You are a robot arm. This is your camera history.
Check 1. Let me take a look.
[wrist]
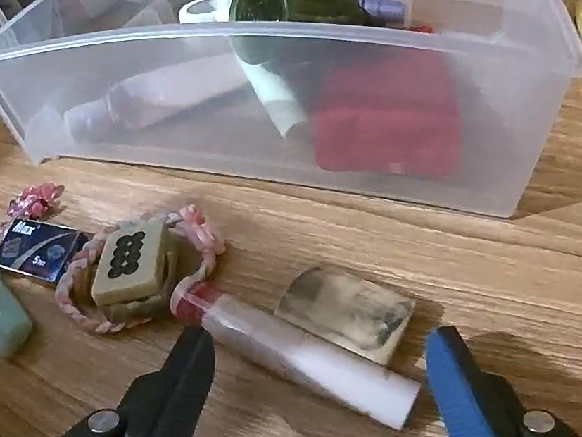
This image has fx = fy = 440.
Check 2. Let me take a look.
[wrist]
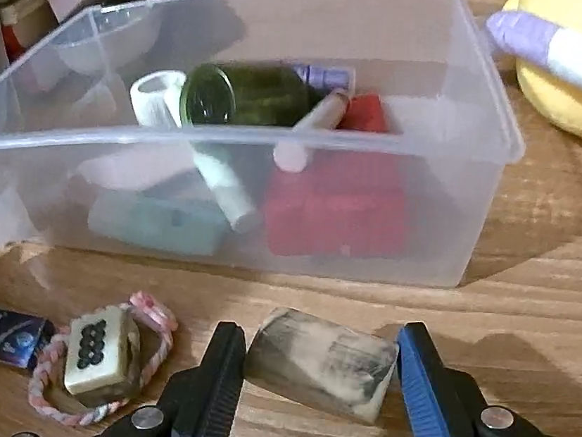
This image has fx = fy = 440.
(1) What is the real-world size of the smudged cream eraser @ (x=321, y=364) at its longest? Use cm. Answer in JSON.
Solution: {"estimate_cm": 3.9}
